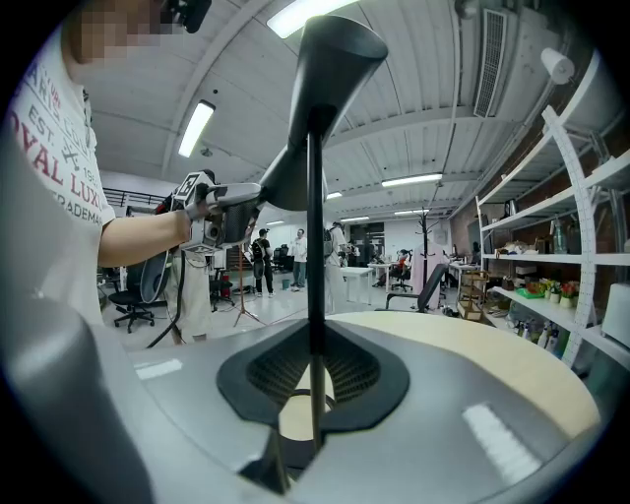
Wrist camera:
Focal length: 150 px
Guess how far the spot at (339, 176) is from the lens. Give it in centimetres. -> 336.7 centimetres
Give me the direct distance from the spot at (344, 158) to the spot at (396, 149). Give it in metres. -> 1.002 metres
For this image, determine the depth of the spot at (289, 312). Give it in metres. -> 2.545 metres
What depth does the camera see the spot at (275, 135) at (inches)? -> 78.5 inches
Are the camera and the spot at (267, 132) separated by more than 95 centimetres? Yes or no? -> yes
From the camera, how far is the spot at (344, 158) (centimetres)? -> 265.6 centimetres
